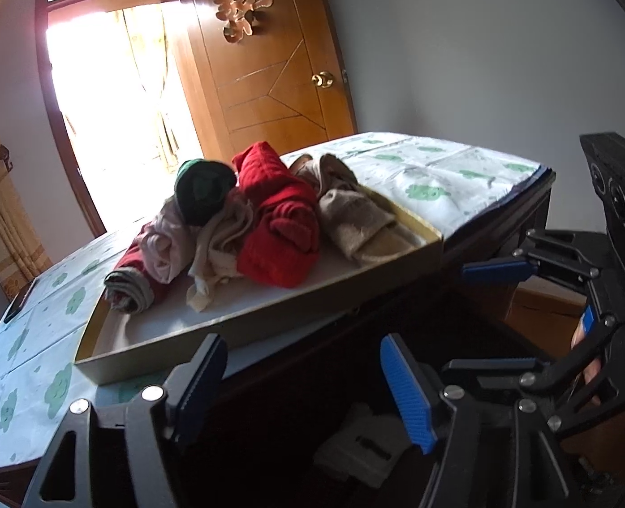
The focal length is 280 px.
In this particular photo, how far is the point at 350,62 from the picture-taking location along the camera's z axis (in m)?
0.89

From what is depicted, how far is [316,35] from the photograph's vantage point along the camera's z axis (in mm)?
829

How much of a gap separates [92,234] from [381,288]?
4.204 ft

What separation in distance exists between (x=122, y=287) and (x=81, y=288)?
0.22 meters

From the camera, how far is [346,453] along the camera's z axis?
0.20 metres

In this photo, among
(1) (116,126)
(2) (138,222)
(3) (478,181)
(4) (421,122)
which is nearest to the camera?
(3) (478,181)

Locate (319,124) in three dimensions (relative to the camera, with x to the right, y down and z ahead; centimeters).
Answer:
(3.3, -55.8, 109.0)

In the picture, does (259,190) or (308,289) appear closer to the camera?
(308,289)

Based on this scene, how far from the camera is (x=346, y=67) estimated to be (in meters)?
0.91

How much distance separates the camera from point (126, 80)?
177.8cm

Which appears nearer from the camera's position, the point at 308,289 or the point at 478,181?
the point at 308,289

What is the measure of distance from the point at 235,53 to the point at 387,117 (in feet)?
2.55

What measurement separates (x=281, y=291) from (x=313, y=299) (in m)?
0.05

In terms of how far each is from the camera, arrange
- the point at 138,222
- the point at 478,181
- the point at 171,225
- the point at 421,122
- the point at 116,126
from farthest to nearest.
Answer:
the point at 116,126, the point at 421,122, the point at 138,222, the point at 478,181, the point at 171,225

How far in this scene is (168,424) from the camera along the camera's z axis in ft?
0.20

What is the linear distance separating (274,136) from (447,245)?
3.884 ft

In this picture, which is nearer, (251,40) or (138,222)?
(138,222)

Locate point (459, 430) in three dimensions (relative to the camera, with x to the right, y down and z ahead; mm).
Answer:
(41, 47, 55)

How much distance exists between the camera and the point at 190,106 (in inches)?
54.54

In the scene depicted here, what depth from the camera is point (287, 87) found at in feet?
3.40

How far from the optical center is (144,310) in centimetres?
22.9

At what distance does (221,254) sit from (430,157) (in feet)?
1.42

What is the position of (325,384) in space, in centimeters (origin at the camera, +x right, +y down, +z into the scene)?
(1.0, 10.0, 19.4)
